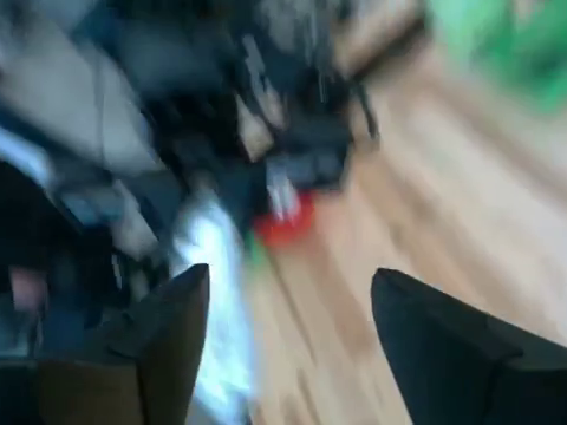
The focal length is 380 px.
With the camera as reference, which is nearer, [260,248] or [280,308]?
[280,308]

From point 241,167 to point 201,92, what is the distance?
4.5 cm

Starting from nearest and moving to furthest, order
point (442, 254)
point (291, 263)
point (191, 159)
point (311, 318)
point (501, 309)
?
point (191, 159) < point (501, 309) < point (442, 254) < point (311, 318) < point (291, 263)

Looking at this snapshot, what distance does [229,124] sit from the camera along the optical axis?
0.219 metres

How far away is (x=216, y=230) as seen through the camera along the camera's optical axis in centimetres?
19.9

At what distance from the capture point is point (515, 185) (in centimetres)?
49.9

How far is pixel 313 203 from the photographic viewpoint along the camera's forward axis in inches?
26.31

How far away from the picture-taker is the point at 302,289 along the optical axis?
1.990 feet

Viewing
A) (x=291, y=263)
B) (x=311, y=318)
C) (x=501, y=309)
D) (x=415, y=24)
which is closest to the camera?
(x=501, y=309)

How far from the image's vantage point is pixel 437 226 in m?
0.532

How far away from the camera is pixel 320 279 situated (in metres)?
0.597

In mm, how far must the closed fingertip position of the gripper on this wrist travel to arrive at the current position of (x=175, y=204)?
115

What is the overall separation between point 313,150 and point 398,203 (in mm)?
389

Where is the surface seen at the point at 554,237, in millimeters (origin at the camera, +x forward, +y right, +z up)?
(451, 303, -29)

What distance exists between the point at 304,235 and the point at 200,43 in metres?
0.485

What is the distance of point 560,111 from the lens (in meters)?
0.506

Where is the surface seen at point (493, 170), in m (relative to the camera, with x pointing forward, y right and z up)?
(0.521, 0.273, 0.055)

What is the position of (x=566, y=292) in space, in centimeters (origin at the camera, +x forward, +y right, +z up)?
(42.4, 29.8, -8.4)

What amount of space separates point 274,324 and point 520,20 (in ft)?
1.833

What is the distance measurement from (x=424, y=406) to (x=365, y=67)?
721 millimetres

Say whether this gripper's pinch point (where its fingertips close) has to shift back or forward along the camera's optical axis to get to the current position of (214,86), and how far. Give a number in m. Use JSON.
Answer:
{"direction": "forward", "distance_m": 0.094}

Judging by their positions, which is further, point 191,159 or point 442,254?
point 442,254

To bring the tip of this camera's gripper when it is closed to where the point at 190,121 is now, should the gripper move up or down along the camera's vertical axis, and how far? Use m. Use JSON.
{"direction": "up", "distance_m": 0.071}

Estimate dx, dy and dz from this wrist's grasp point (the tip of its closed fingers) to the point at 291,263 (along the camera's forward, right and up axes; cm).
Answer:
(53.2, 0.9, -6.7)

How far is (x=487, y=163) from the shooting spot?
53.0cm

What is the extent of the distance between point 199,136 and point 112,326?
0.163 m

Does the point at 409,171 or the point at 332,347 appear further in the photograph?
the point at 409,171
